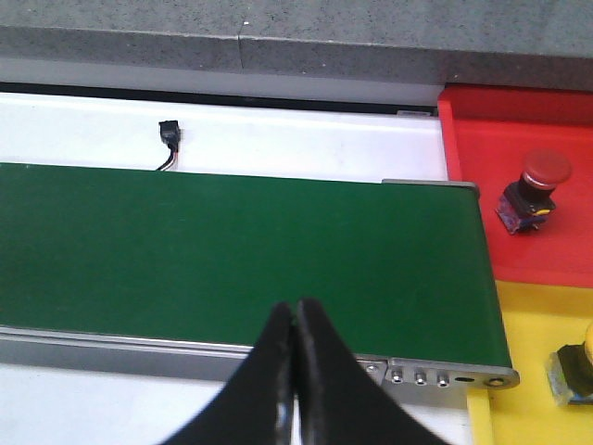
### Of the two, point (124, 417) and point (362, 95), which one is farther back? Tell me briefly.
Point (362, 95), I'd say.

### Point (36, 378) or point (557, 112), farther from camera? Tell me briefly.
Point (557, 112), by depth.

### How far does the camera sit from point (446, 313)? Tell me briefly.
306 mm from the camera.

